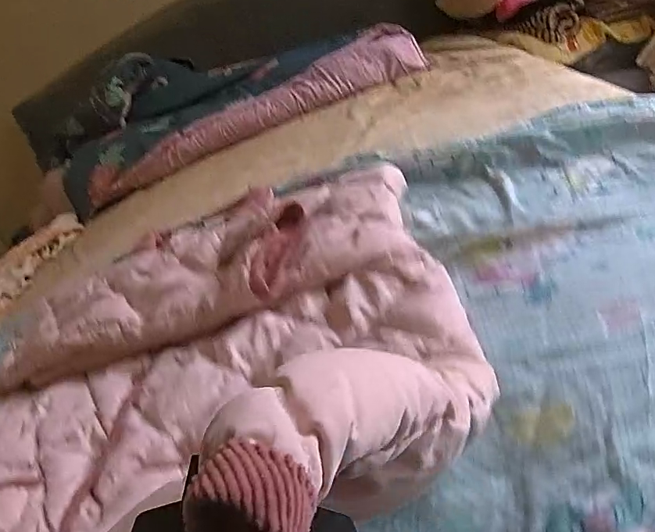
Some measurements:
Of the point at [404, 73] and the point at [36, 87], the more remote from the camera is the point at [36, 87].
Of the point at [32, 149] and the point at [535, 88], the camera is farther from the point at [32, 149].
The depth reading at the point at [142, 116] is 5.1 feet.
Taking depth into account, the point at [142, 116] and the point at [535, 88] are 4.2 feet apart.
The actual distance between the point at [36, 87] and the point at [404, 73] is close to 6.6 feet.
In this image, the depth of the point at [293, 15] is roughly 6.1 feet.
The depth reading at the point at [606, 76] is 4.4 feet.
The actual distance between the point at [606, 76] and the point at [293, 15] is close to 4.1 feet.
